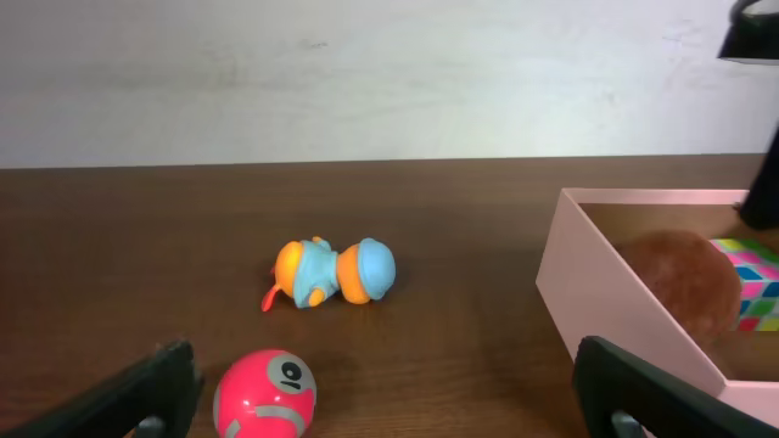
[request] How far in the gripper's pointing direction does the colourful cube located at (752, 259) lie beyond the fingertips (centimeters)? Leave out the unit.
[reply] 20.5
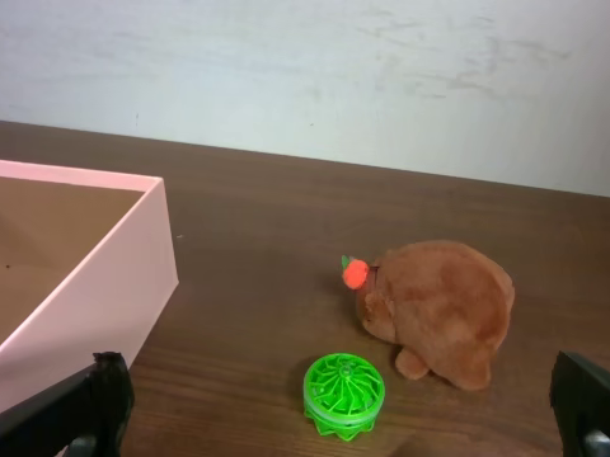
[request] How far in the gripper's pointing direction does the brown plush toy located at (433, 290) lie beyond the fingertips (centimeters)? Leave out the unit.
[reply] 16.4
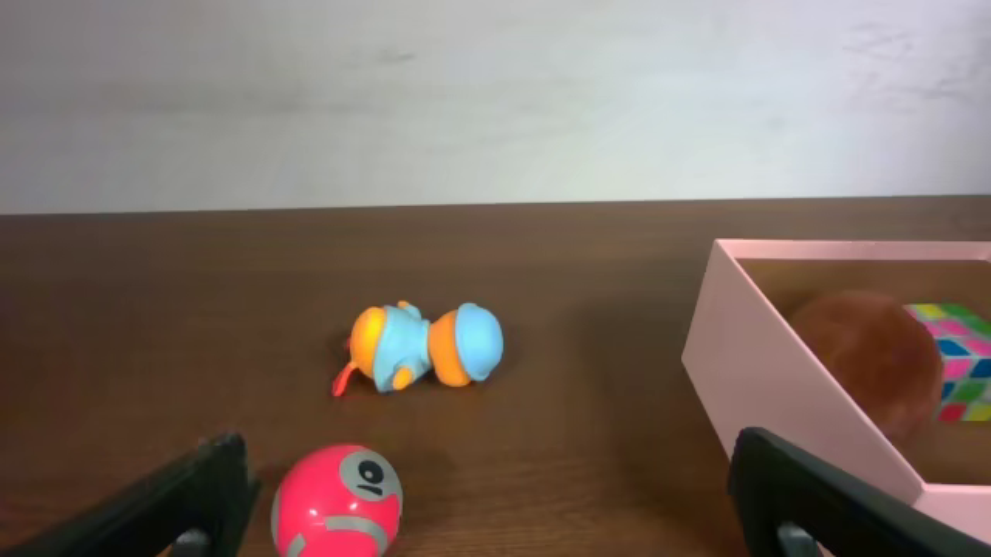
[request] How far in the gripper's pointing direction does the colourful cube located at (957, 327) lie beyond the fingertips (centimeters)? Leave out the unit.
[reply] 20.9
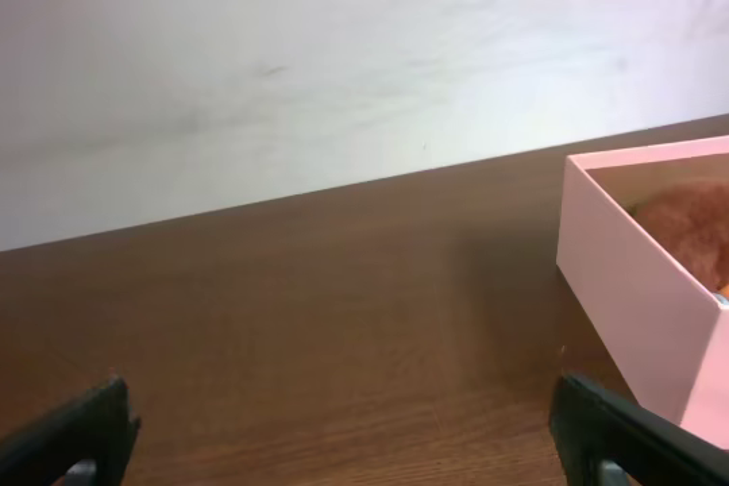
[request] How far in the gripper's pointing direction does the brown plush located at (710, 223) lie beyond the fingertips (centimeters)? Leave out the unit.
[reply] 19.7
